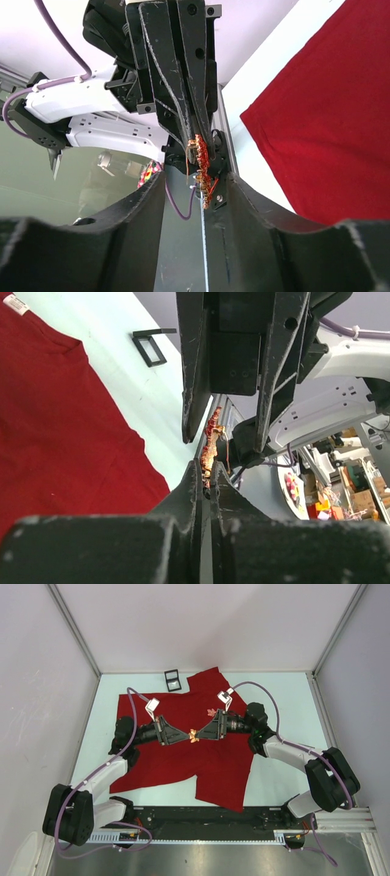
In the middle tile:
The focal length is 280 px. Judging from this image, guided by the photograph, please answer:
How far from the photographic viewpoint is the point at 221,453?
0.594 m

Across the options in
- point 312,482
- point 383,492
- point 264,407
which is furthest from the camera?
point 383,492

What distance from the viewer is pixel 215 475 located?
0.117m

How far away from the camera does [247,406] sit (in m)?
0.883

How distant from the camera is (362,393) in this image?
45.1 centimetres

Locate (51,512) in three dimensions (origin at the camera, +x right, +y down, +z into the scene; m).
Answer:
(-0.155, 0.080, 0.310)

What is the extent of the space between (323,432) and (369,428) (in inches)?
24.68

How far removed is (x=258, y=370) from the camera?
0.197 m

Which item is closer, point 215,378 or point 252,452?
point 215,378

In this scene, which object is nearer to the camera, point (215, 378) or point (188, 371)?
point (188, 371)

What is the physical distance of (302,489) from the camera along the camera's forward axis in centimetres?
106.4

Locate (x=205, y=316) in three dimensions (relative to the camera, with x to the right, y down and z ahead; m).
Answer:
(0.007, -0.082, 0.185)

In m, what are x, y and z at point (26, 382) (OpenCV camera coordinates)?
(-0.208, -0.069, 0.352)

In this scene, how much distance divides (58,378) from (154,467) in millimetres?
201

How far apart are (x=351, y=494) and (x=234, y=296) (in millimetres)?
4696

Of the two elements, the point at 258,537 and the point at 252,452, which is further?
the point at 252,452

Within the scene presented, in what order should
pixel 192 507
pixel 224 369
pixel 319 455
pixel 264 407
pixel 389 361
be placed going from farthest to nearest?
pixel 319 455 → pixel 389 361 → pixel 224 369 → pixel 264 407 → pixel 192 507

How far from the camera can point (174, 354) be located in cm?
73.1

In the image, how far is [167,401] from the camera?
1.979 feet

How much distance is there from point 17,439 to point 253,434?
1.270 ft

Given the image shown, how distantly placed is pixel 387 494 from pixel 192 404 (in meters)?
4.892

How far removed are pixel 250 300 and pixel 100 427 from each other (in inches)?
11.85

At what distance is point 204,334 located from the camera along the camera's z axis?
0.186 m
